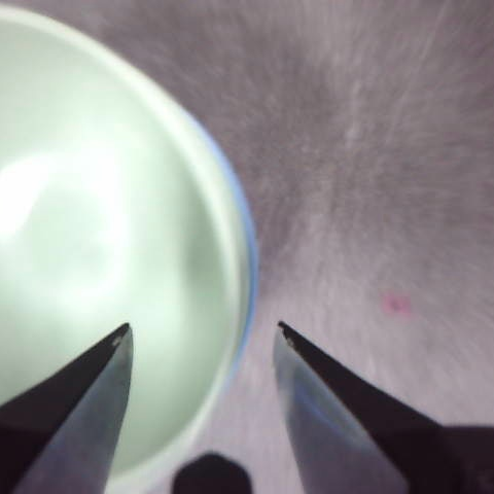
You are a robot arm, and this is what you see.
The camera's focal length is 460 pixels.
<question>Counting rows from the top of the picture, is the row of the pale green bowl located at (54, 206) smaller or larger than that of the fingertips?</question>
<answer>The row number is smaller for the pale green bowl located at (54, 206).</answer>
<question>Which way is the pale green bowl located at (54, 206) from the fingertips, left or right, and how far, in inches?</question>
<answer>Approximately 2.5 inches left.</answer>
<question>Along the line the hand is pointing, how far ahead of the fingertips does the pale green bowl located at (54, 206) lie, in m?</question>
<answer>Around 0.077 meters to go.</answer>
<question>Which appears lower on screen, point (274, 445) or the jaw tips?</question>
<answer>In the image, point (274, 445) appears lower than the jaw tips.</answer>
